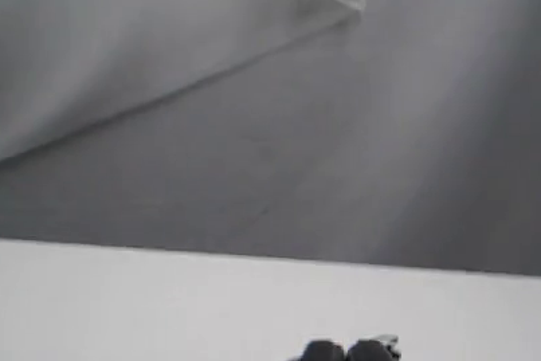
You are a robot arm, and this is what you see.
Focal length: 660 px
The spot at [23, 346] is 0.0 cm above the table.
